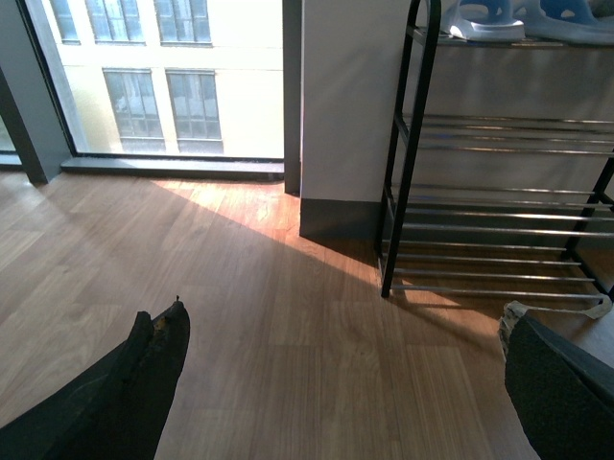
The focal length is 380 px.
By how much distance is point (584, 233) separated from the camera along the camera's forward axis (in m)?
0.925

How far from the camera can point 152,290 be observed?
0.844 m

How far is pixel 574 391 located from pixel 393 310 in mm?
735

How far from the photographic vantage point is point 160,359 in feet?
0.269

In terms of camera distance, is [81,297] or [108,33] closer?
[81,297]

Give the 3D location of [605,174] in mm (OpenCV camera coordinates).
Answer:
(692, -140, 876)

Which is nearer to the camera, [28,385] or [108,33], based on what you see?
[28,385]

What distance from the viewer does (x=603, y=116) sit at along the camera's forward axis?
79.7 cm

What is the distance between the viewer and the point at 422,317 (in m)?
0.773

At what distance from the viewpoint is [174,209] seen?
1.173 meters

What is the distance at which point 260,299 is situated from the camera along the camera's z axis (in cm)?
81.6

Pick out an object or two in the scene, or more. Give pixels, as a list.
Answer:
- pale building (241, 96)

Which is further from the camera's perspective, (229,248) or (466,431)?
(229,248)

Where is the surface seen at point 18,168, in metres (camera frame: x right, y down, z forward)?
(-1.092, -0.255, 1.437)

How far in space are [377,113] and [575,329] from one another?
0.601 meters

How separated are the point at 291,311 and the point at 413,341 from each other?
0.247 metres

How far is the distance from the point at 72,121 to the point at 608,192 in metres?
1.723

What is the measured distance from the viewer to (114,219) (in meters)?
1.136
